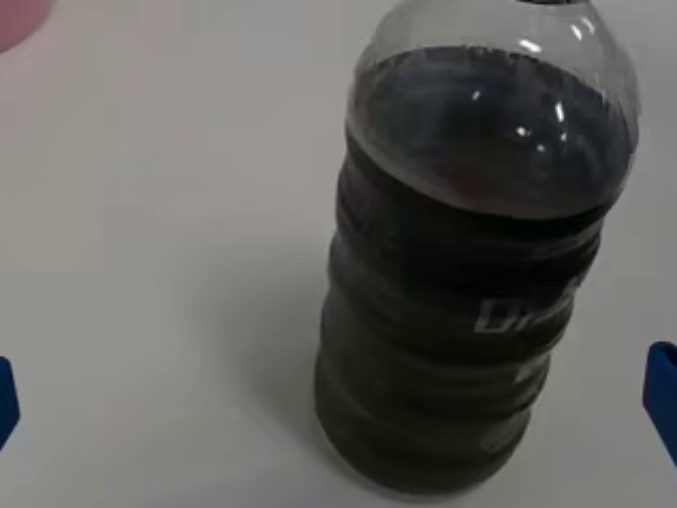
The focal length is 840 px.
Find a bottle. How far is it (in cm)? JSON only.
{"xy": [485, 146], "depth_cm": 17.5}
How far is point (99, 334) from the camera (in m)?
0.29
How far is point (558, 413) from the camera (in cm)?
27.8
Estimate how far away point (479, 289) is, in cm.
19.2
